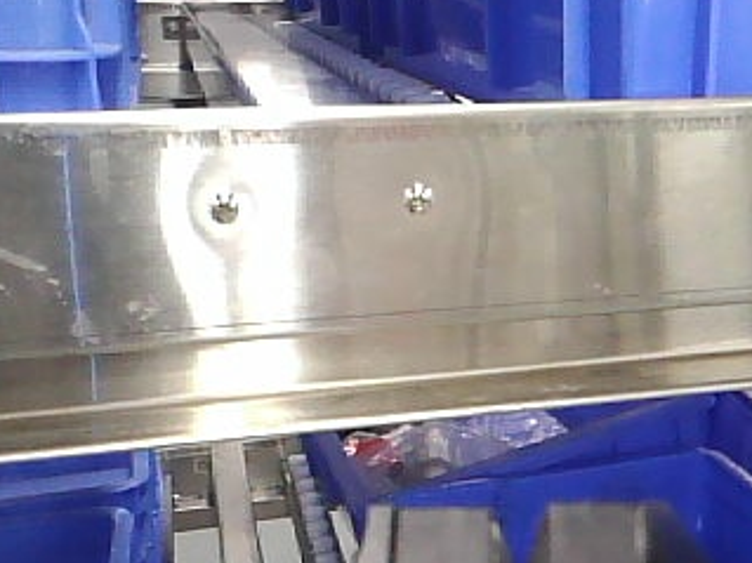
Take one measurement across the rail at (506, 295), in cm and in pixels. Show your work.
Real size ≈ 9.6 cm
Edge pixels: (501, 108), (510, 402)
Apparent size = √((510 − 501)² + (402 − 108)²) = 294 px
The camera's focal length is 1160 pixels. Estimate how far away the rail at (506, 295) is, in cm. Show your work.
Distance = focal length × real size ÷ apparent size = 1160 × 9.6 ÷ 294 = 37.9 cm
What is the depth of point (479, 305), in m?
0.365
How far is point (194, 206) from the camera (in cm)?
32.8
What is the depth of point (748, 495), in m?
0.921
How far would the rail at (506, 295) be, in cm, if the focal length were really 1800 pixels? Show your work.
Distance = focal length × real size ÷ apparent size = 1800 × 9.6 ÷ 294 = 58.8 cm
